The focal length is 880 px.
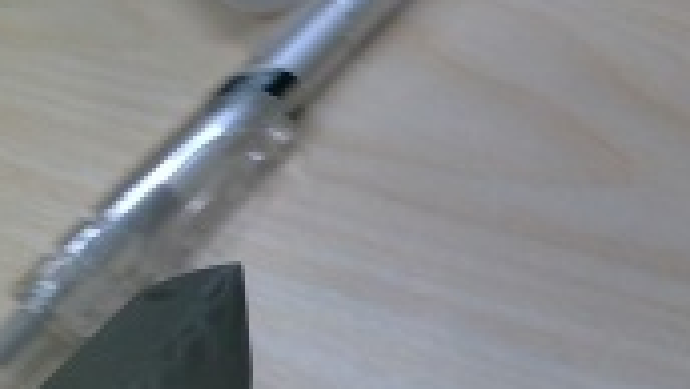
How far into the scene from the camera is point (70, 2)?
0.19 m

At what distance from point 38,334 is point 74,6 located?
74mm

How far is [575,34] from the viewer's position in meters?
0.16

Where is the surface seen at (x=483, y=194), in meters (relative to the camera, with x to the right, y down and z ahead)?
(0.023, 0.000, 0.141)

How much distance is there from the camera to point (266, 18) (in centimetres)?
17.4

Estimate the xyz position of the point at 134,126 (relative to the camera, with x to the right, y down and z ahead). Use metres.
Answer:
(-0.037, -0.012, 0.165)

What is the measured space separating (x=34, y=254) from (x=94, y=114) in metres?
0.03

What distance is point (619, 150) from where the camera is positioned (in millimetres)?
141

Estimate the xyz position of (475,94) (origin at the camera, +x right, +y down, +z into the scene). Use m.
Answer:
(0.023, -0.018, 0.154)

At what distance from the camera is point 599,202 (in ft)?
0.45

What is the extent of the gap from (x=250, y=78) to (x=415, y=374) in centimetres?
5.8

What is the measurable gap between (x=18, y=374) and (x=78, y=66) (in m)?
0.06

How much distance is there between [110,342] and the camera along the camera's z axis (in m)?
0.08

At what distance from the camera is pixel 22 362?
141 millimetres

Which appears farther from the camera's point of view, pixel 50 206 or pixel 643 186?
pixel 50 206

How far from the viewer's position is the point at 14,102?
0.571ft

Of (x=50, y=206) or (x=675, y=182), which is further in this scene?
(x=50, y=206)

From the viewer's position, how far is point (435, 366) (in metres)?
0.13

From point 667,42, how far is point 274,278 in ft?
0.27
